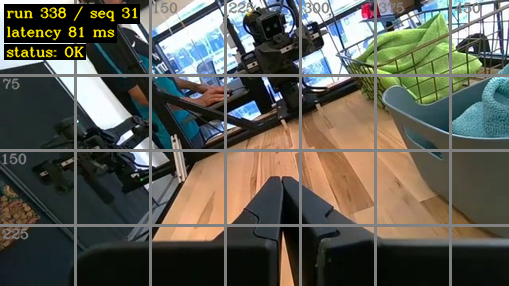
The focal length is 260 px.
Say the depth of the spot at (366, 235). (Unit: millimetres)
60 mm

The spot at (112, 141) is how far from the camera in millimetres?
811 mm

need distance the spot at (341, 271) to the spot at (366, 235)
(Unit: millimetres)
16 mm

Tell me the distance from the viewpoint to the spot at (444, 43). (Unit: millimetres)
477 mm

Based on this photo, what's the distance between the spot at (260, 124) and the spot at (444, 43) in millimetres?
470 mm

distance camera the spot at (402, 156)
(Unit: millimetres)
384 mm

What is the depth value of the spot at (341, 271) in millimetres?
48 mm

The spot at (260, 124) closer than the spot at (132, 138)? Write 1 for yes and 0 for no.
1

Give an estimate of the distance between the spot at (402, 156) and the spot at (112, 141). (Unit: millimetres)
803 mm

